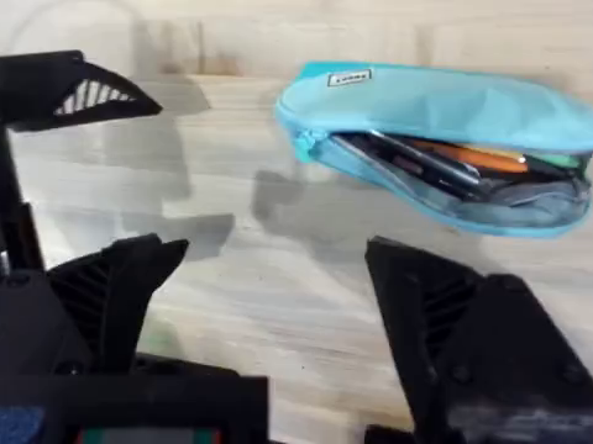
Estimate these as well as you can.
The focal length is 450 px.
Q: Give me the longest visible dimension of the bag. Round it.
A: approx. 22 cm
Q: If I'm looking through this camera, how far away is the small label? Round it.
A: approx. 33 cm
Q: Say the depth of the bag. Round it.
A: approx. 29 cm
